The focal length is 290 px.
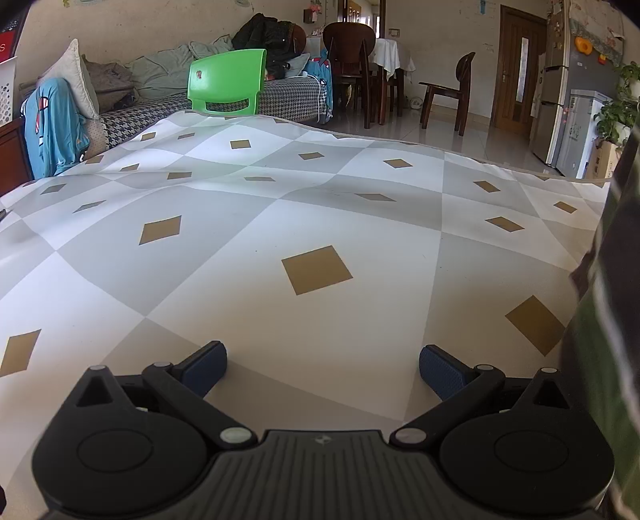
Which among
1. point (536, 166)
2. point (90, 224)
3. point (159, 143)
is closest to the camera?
point (90, 224)

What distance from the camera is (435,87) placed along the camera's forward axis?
2061 millimetres

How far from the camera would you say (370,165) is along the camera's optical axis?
0.497m

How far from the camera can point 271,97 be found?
4.045 ft

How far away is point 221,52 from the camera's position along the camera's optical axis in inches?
54.19

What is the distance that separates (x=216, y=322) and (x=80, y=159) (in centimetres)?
73.3

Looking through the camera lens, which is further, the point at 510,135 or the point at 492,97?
the point at 492,97

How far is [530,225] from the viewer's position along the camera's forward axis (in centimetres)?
33.0

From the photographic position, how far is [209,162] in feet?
1.755

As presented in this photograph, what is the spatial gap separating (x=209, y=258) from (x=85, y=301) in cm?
11.5

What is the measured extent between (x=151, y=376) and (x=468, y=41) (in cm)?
492.6

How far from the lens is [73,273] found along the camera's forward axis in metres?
0.206

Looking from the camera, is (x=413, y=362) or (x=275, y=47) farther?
(x=275, y=47)

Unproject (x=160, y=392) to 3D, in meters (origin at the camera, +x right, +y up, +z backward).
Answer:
(-0.044, -0.031, -0.069)

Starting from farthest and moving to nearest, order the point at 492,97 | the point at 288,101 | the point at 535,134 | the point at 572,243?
the point at 492,97
the point at 535,134
the point at 288,101
the point at 572,243

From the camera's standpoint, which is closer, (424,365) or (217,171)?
(424,365)

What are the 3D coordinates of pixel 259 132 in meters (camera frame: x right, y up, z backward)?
(-0.152, 0.354, -0.657)

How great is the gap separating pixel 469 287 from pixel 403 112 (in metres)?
3.401

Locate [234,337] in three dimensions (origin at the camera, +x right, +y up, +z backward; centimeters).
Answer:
(-5.1, -3.5, -16.9)

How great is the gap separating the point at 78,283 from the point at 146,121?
2.538 feet

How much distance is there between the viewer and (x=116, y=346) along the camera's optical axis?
0.512ft

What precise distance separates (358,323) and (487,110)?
475.3 cm

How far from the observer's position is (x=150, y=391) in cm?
7.3
